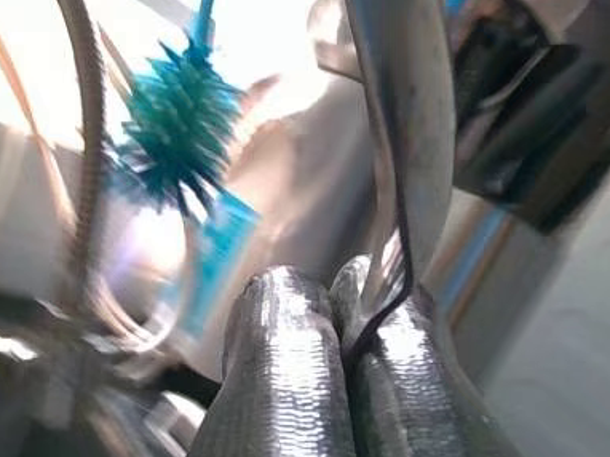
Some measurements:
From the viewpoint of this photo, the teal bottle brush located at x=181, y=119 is 30.0 centimeters away.
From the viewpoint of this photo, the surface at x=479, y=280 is 37.5 centimeters away.
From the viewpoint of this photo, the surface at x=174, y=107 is 30.0 centimeters away.
